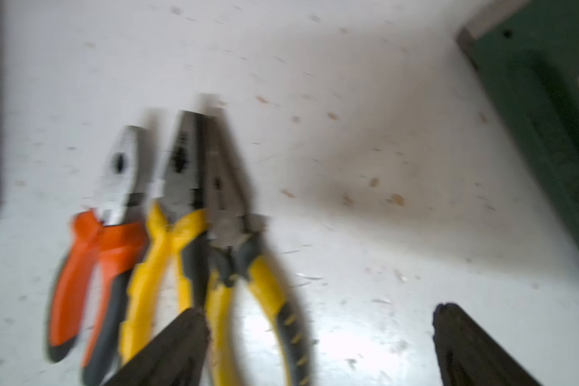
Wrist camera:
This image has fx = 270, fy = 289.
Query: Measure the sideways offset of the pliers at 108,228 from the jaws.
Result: 12.6 centimetres left
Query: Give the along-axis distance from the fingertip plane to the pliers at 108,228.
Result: Around 6.7 centimetres
